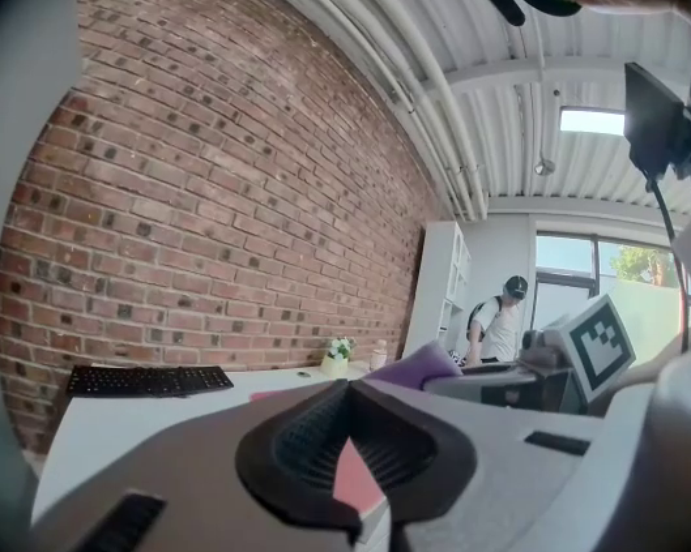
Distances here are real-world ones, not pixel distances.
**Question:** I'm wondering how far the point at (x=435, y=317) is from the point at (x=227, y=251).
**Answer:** 144.1 cm.

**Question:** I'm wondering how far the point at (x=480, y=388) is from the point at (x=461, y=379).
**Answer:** 1.8 cm.

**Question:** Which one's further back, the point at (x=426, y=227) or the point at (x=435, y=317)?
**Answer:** The point at (x=426, y=227).

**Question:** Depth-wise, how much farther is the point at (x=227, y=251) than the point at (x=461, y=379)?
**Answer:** 45.2 cm.

